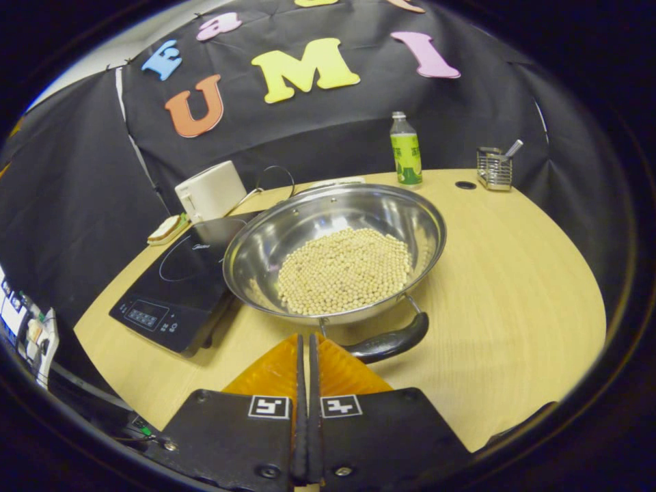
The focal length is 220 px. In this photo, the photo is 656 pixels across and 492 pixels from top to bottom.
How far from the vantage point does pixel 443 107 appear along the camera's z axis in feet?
1.749

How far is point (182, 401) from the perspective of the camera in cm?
14.9

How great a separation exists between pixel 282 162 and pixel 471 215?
0.681 meters

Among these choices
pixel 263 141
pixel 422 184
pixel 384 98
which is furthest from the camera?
pixel 263 141

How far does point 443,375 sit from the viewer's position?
0.148 meters

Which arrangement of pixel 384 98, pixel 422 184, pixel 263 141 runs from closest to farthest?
pixel 422 184
pixel 384 98
pixel 263 141

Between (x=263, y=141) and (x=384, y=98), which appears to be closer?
(x=384, y=98)

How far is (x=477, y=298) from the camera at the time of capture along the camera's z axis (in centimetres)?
20.8

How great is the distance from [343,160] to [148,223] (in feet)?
3.349

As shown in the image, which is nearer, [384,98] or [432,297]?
[432,297]

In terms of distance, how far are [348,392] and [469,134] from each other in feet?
2.878

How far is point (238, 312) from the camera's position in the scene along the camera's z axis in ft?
0.890

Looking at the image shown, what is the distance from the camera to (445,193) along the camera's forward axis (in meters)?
0.447

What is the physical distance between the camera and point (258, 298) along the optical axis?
235 millimetres

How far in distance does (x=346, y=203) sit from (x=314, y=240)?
8.8cm

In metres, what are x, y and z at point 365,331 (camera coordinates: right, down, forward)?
(0.041, 0.100, 0.212)

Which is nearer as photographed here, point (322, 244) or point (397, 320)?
point (397, 320)

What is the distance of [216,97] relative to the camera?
605 mm

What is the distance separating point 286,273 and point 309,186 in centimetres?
44.5

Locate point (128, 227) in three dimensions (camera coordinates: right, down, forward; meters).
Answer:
(-0.999, -0.115, 0.765)

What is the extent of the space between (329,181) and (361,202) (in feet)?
1.084

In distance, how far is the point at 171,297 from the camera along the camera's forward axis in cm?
24.9

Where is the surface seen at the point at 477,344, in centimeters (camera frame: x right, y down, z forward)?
(15.4, 10.9, 16.1)
